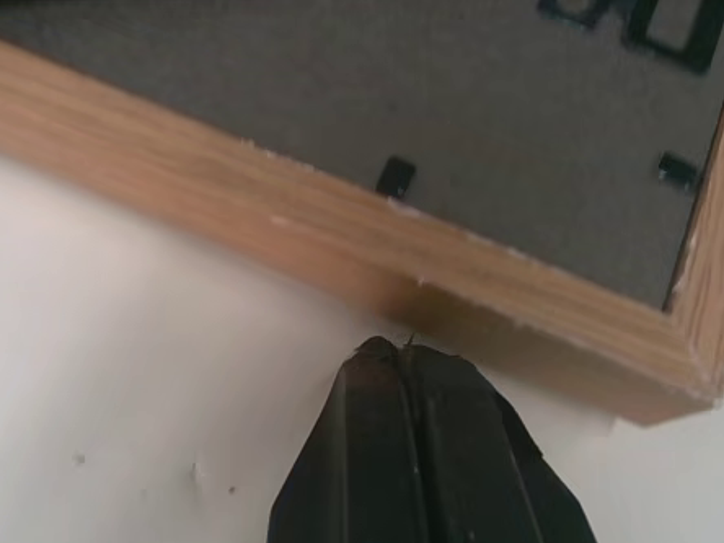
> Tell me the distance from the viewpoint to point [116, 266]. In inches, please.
Roughly 4.0 inches.
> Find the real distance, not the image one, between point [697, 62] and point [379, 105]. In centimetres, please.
roughly 5.4 centimetres
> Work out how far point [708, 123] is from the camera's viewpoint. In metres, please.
I'd say 0.101 metres.
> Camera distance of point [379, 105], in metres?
Approximately 0.095 metres.
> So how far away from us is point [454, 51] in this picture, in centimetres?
Somewhere near 10.2 centimetres.
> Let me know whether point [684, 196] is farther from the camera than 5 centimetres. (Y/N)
Y
